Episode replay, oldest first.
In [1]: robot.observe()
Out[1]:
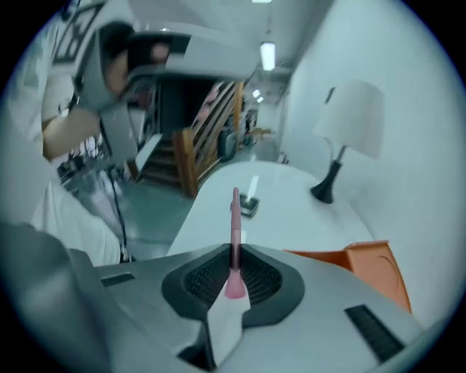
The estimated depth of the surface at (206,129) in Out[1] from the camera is 155.3 centimetres.
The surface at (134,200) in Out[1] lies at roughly 138.8 centimetres from the camera.
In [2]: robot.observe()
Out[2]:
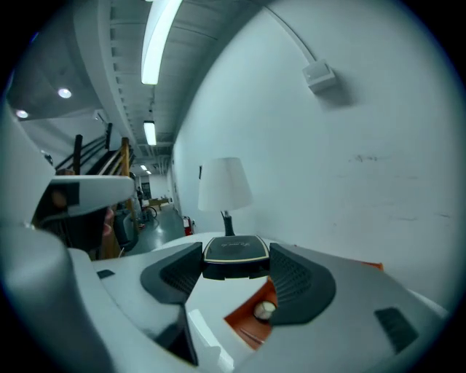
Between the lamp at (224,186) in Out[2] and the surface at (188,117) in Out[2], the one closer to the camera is the lamp at (224,186) in Out[2].
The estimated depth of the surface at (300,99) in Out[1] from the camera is 127.5 centimetres.
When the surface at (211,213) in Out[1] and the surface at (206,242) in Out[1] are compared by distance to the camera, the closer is the surface at (206,242) in Out[1].
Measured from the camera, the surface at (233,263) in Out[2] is 7.5 centimetres away.
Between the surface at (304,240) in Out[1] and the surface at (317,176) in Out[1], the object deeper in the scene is the surface at (317,176) in Out[1].
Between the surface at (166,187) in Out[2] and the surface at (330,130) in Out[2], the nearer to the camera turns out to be the surface at (330,130) in Out[2].
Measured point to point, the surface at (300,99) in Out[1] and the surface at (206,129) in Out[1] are 155.9 centimetres apart.
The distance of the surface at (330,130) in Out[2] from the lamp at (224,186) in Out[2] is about 35.2 centimetres.
